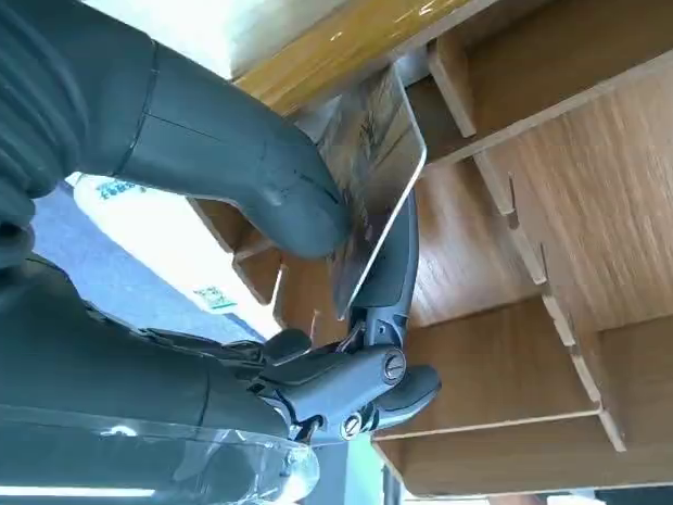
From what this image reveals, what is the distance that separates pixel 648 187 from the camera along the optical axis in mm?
168

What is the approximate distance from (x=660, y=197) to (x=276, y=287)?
0.15 meters

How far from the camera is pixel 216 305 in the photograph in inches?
12.53

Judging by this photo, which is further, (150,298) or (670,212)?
(150,298)

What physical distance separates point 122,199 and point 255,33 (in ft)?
0.36

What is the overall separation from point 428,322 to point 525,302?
49 millimetres

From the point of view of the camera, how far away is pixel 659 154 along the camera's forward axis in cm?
16.1

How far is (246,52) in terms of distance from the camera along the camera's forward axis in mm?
202

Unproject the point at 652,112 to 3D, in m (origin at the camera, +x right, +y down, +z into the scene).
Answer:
(0.108, -0.048, 0.154)

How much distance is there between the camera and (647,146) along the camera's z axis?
0.526ft

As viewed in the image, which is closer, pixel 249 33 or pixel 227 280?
pixel 249 33

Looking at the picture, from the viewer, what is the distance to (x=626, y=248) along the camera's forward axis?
7.27 inches

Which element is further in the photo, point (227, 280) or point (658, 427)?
point (227, 280)

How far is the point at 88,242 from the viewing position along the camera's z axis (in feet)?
5.62

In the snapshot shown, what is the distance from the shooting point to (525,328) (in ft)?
0.69

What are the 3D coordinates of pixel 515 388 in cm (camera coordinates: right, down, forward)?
(7.7, 5.8, 19.8)
